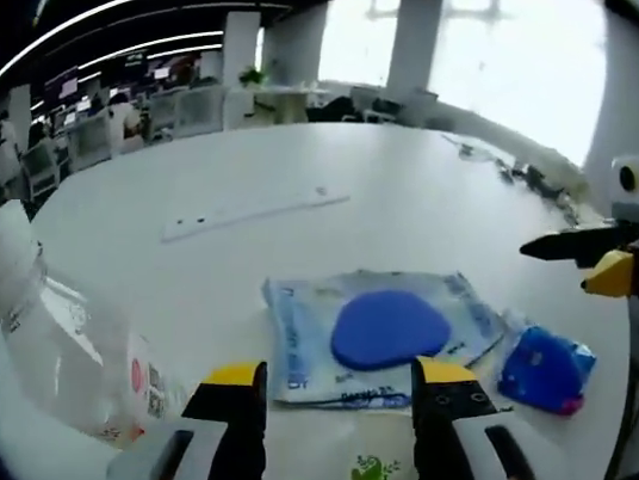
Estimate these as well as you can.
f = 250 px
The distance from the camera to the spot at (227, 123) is 75.9 in.
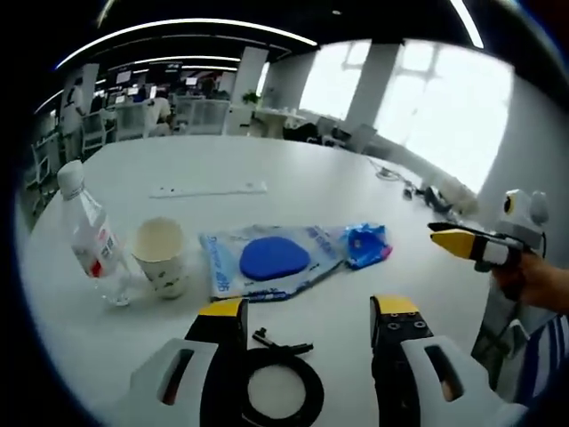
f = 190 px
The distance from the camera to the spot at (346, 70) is 104.0 in.
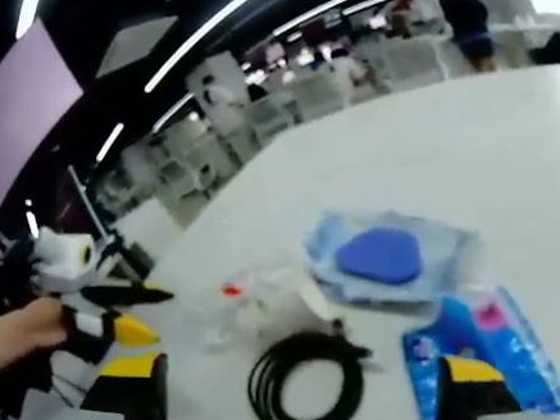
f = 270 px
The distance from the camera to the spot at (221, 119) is 138.0 in.
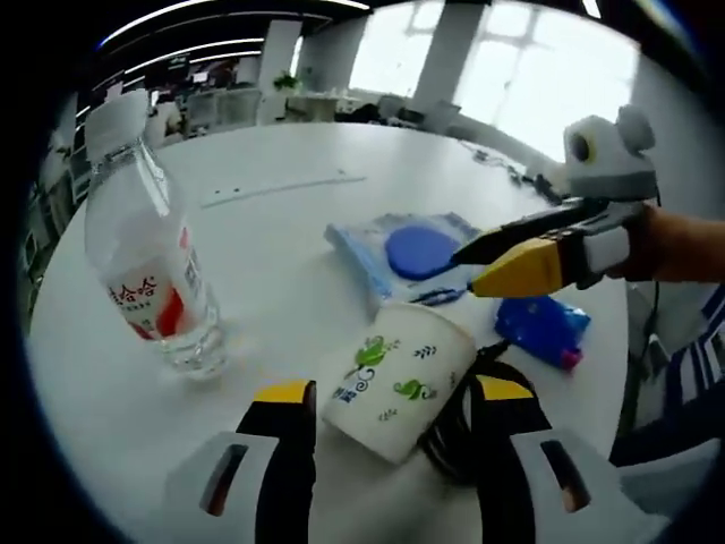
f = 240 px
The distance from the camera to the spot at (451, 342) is 5.0 in.
